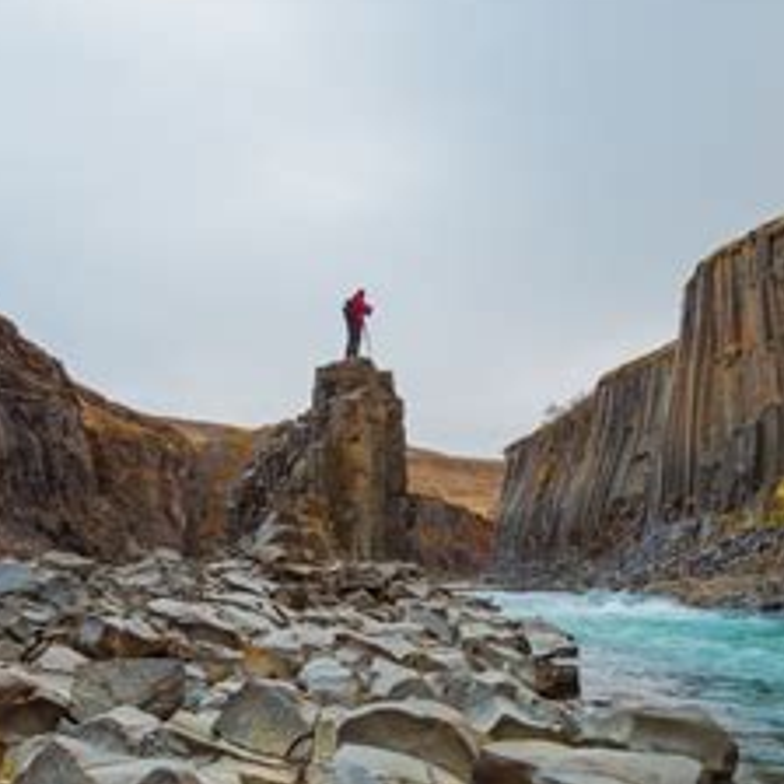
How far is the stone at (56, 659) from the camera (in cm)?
637.5
